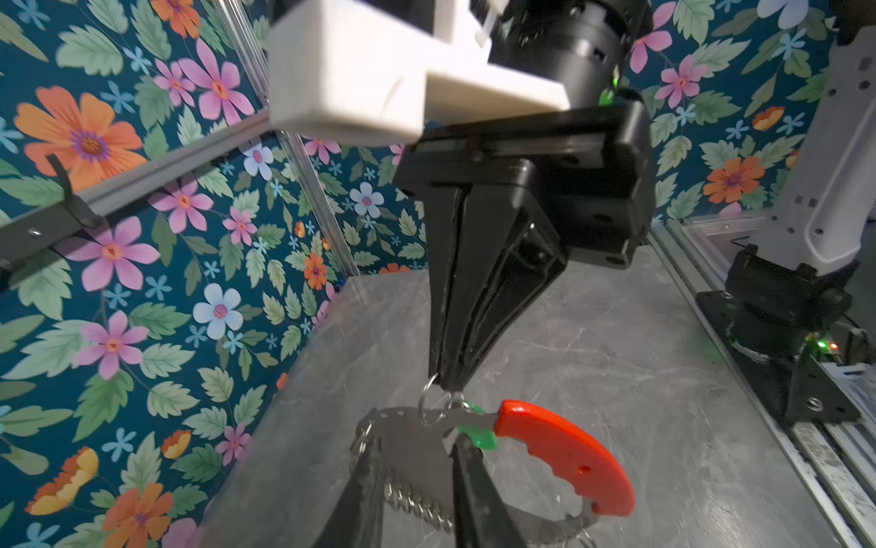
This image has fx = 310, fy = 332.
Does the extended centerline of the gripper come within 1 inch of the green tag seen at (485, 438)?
Nope.
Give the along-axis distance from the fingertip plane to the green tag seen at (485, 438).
30 millimeters.
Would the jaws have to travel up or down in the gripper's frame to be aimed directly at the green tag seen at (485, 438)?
Down.
